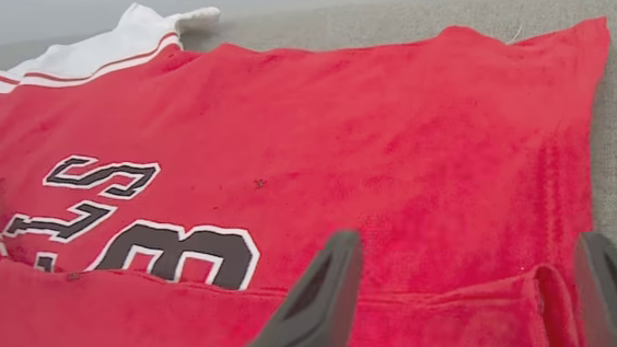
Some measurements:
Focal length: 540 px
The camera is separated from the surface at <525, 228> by 19.7 cm.
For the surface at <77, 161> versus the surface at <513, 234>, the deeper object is the surface at <77, 161>.
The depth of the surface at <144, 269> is 27.1 cm.
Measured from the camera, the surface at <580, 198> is 19.2 cm away.
